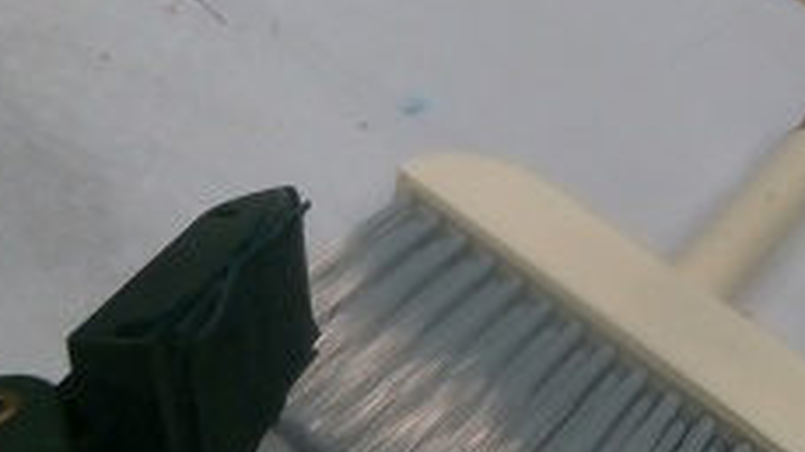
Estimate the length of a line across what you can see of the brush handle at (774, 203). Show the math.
Actual size: about 2.0 cm
Opposite edges: (746, 179), (794, 220)
Apparent size = sqrt((794 - 746)^2 + (220 - 179)^2) = 63 px
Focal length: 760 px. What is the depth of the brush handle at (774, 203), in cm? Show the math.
Depth = focal length * actual size / apparent size = 760 * 2.0 / 63 = 24.1 cm
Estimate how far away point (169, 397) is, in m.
0.066
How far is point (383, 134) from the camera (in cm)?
25.0
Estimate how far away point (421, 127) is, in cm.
25.9
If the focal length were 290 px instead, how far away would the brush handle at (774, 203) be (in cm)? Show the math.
Depth = focal length * actual size / apparent size = 290 * 2.0 / 63 = 9.2 cm
